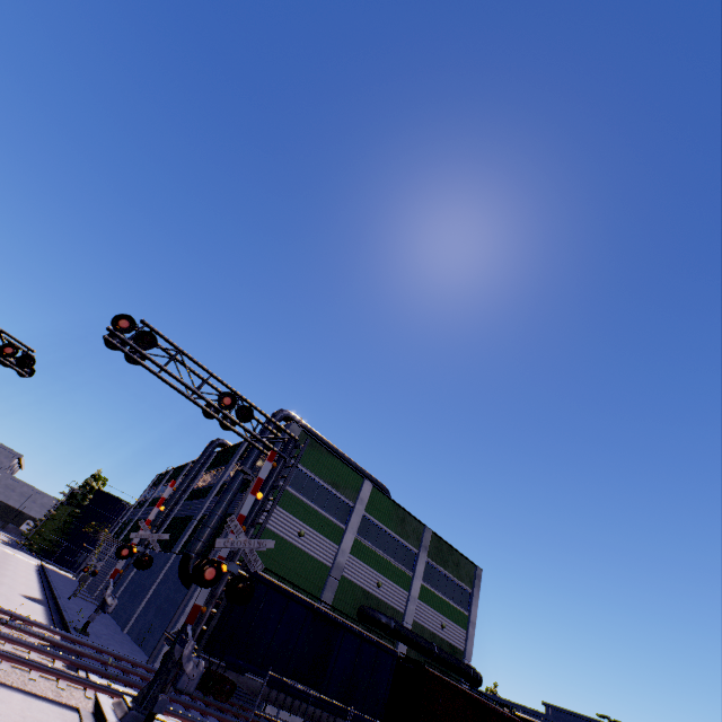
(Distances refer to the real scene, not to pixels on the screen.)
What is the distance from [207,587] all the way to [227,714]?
9738 mm

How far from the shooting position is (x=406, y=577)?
29641mm

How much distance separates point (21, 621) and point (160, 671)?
862cm

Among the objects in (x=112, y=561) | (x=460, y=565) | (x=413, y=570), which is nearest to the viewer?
(x=413, y=570)

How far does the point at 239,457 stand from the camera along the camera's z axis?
31438mm

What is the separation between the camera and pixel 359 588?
26.5 m

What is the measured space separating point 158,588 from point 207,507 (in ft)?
19.3

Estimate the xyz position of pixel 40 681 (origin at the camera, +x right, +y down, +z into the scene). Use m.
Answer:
(-8.45, 8.45, 9.51)

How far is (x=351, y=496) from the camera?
28.6 meters

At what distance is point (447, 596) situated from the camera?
32000mm

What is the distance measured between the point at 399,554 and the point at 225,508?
15409mm

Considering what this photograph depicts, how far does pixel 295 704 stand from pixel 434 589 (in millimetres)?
17491

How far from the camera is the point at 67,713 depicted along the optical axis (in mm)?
9000

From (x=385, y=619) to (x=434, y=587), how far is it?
307 inches

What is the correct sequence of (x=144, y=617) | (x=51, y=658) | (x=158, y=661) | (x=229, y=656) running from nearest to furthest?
(x=51, y=658)
(x=229, y=656)
(x=158, y=661)
(x=144, y=617)

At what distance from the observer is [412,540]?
3127 centimetres

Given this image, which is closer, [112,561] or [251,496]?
[251,496]

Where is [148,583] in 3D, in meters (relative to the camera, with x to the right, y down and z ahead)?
(-15.64, 16.38, 26.55)

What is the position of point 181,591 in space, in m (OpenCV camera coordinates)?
(-10.78, 13.82, 21.62)

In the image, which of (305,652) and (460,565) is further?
(460,565)

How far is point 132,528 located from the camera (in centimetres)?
4312

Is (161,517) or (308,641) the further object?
(161,517)

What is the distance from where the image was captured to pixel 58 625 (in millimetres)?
17484
